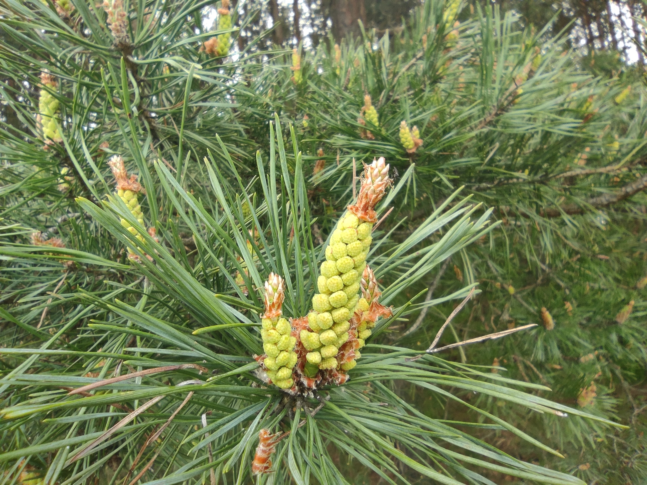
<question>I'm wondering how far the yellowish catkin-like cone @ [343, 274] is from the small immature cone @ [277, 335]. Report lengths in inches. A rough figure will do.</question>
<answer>1 inch</answer>
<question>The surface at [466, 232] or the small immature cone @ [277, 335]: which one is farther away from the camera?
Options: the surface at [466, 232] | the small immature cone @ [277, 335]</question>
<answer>the surface at [466, 232]</answer>
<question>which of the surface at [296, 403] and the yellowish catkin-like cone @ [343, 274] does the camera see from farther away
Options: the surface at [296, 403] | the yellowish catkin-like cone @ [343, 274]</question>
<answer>the surface at [296, 403]</answer>
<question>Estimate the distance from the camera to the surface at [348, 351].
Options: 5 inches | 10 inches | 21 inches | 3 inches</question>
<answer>5 inches</answer>
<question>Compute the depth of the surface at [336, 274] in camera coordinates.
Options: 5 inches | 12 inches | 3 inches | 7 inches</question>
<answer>5 inches</answer>
